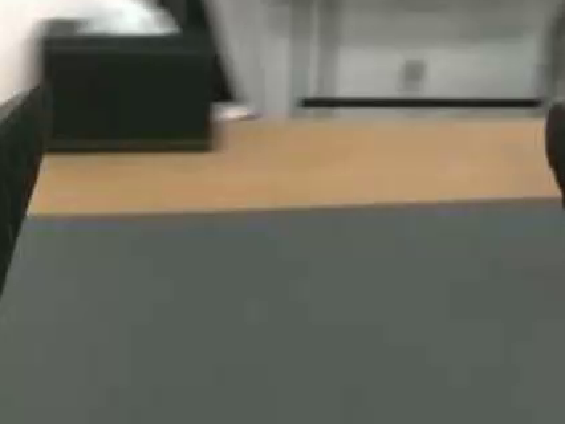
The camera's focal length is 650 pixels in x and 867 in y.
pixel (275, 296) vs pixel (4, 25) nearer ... pixel (275, 296)
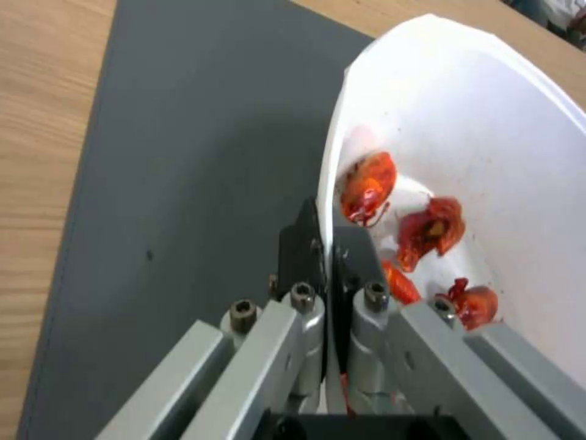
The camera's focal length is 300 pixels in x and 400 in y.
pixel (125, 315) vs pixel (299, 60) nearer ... pixel (125, 315)
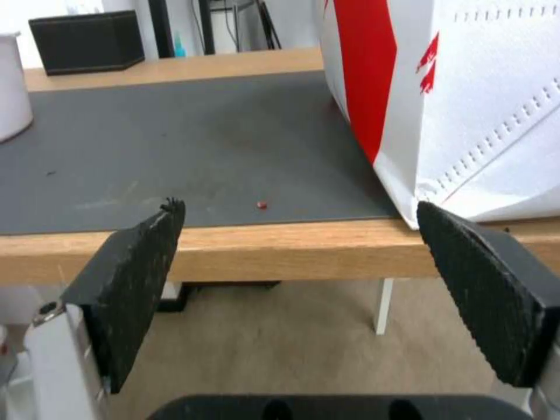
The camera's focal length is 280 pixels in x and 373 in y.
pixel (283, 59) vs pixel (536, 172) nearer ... pixel (536, 172)
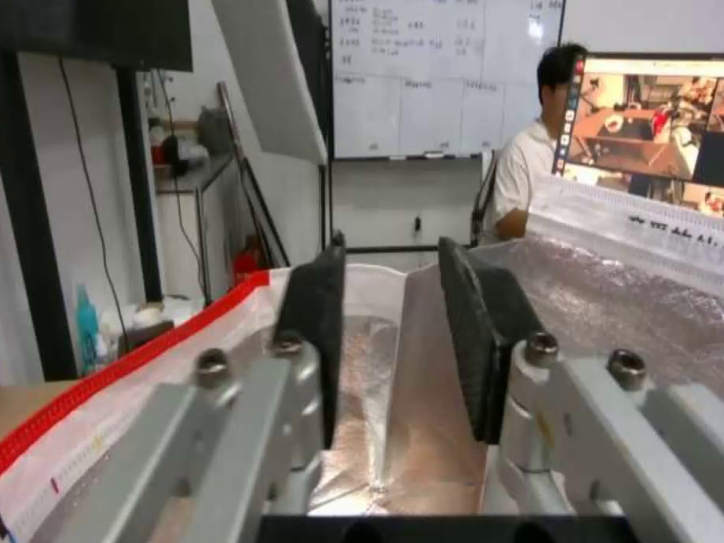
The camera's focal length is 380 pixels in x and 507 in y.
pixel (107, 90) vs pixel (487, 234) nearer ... pixel (107, 90)
